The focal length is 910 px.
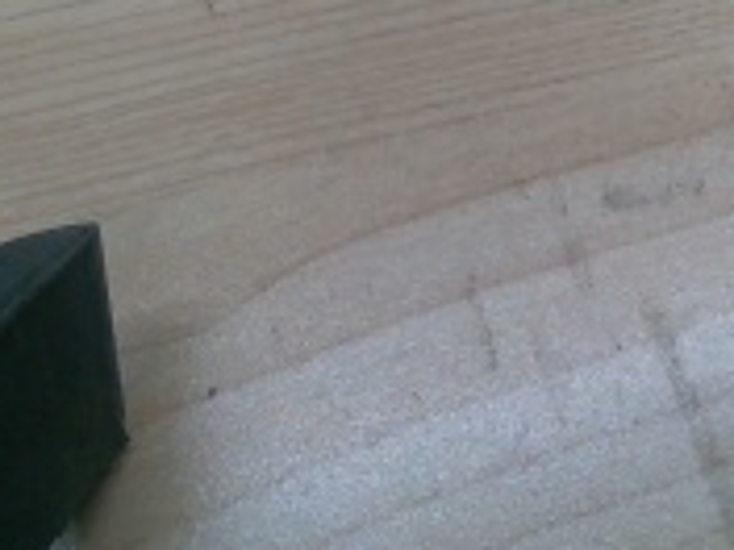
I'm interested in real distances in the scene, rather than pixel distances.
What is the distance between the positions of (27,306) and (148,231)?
37 mm

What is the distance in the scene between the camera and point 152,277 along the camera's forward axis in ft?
0.354

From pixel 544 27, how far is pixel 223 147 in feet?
0.146

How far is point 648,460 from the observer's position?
94 millimetres

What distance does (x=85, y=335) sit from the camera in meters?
0.082

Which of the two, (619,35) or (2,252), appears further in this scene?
(619,35)

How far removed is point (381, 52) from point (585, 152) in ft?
0.098

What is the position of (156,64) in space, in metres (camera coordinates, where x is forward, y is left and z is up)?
(0.119, 0.027, 0.028)

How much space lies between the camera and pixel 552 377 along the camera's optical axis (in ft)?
0.323

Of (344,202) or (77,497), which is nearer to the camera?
(77,497)

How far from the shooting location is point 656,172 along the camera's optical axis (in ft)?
0.349

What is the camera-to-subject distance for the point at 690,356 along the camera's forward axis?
98 mm

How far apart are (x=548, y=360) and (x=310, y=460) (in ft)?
0.091

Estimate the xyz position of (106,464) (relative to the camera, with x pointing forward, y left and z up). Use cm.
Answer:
(9.5, 2.6, -1.9)

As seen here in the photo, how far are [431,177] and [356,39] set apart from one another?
2.3cm

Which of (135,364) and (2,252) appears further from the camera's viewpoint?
(135,364)

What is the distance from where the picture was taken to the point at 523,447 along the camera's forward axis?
96 mm

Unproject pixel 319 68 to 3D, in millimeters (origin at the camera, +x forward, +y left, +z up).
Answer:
(117, 6, 27)

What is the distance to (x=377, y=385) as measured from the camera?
100 mm

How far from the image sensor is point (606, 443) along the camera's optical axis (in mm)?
95

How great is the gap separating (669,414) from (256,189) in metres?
0.054
